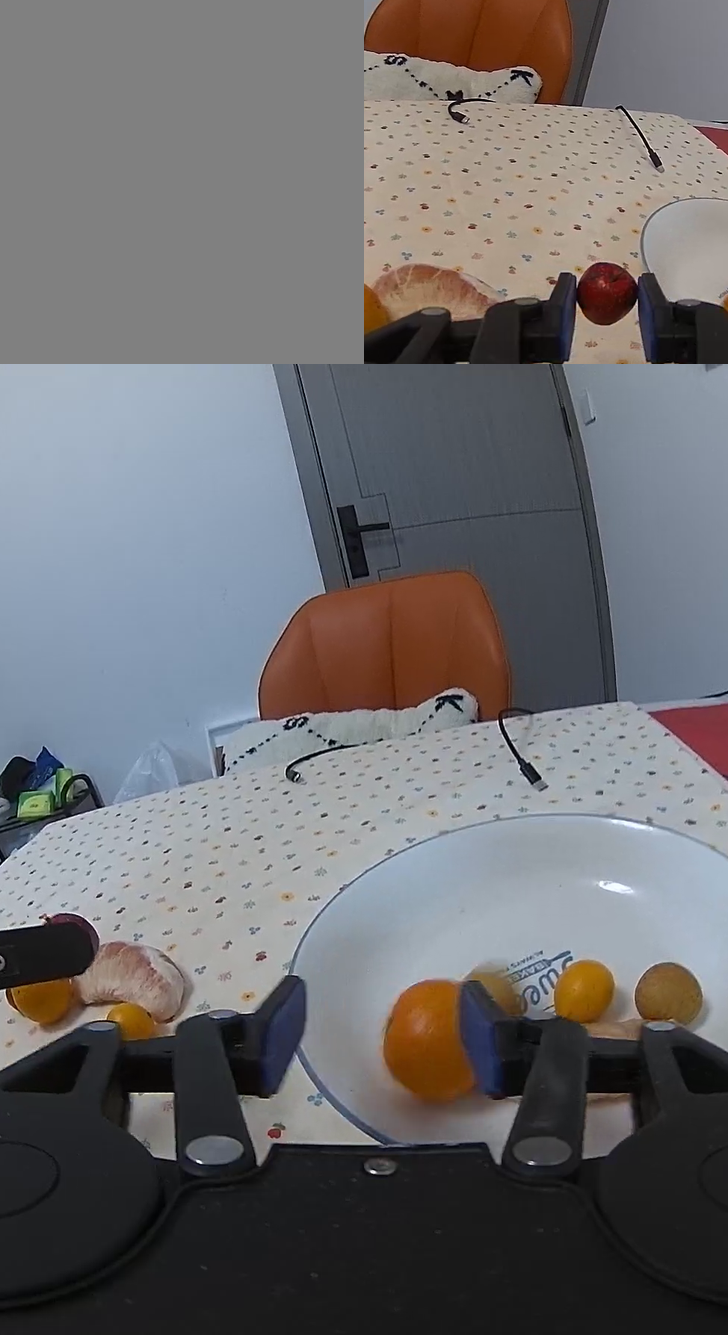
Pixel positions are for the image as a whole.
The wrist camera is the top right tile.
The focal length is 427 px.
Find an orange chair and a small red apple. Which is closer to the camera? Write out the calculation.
Orange chair: at (471, 30), depth ≈ 89.3 cm
Small red apple: at (607, 300), depth ≈ 14.9 cm
Depths: 14.9 < 89.3
Answer: small red apple
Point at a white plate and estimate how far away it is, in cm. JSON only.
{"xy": [689, 236], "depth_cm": 34.8}
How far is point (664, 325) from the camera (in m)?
0.11
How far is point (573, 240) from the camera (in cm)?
34.0
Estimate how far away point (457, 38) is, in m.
0.89
